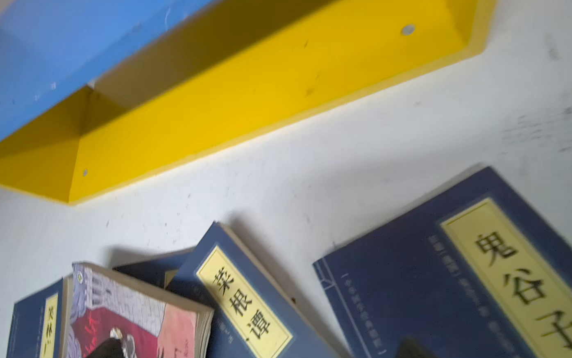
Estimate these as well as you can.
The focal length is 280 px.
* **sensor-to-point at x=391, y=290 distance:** 18.5 centimetres
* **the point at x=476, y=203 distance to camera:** 17.8 centimetres
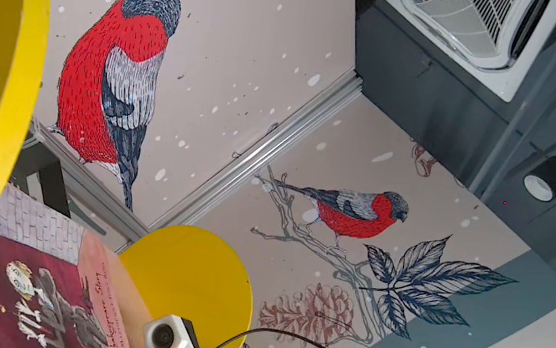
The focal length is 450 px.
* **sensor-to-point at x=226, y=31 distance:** 73.6 centimetres
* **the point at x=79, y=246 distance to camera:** 29.6 centimetres
